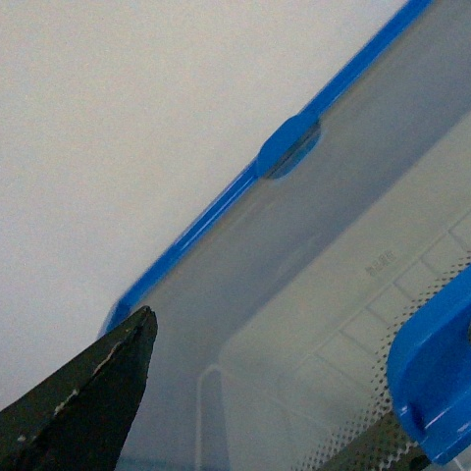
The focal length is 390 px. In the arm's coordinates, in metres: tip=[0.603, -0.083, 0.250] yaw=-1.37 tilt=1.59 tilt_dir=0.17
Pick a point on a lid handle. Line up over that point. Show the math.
Lid handle: at (444, 332)
Spot straight below the gripper: (376, 377)
Gap right in the image ≈ 0.024 m
Gap up in the image ≈ -0.004 m
Image right, in the arm's axes = (cos(yaw), sin(yaw)) = (cos(-1.37), sin(-1.37)) = (0.199, -0.980)
Image up, in the arm's axes = (-sin(yaw), cos(yaw)) = (0.980, 0.199)
Move = gap right × image right + gap up × image up = 0.024 × (0.199, -0.980) + (-0.004) × (0.980, 0.199) = (0.001, -0.024) m
Goal = tip + move = (0.603, -0.083) + (0.001, -0.024) = (0.604, -0.107) m
Length of the move = √(0.001² + (-0.024)²) = 0.024 m
Already lined up (within 0.02 m)? 0.024 ≥ 0.02, so no
